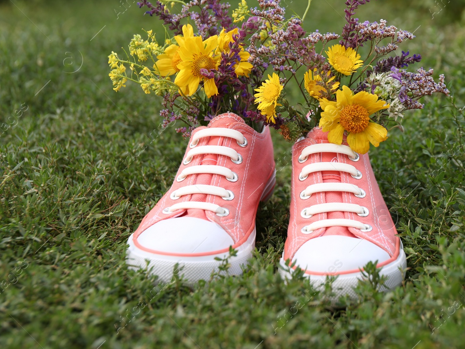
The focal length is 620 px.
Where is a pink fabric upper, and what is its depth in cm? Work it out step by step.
Location: (240, 188)
Edges: (153, 251), (269, 133)
Apparent span = √((269 − 153)² + (251 − 133)²) = 165 px
Real span ≈ 14.0 cm
Distance = focal length × real span / apparent span = 620 × 14.0 / 165 = 52.6 cm
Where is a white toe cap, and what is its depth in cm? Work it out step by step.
Location: (337, 254)
Edges: (293, 257), (386, 251)
Apparent span = √((386 − 293)² + (257 − 251)²) = 93 px
Real span ≈ 6.9 cm
Distance = focal length × real span / apparent span = 620 × 6.9 / 93 = 46.0 cm
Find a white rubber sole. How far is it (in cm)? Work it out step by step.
Location: (188, 264)
Edges: (128, 264), (249, 260)
Apparent span = √((249 − 128)² + (264 − 260)²) = 121 px
Real span ≈ 8.9 cm
Distance = focal length × real span / apparent span = 620 × 8.9 / 121 = 45.6 cm
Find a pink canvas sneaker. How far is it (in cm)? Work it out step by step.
Location: (208, 204)
Edges: (159, 278), (265, 127)
Apparent span = √((265 − 159)² + (278 − 127)²) = 184 px
Real span ≈ 14.9 cm
Distance = focal length × real span / apparent span = 620 × 14.9 / 184 = 50.2 cm
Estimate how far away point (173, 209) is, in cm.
49.3
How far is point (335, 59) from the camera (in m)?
0.498
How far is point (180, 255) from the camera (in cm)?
45.8
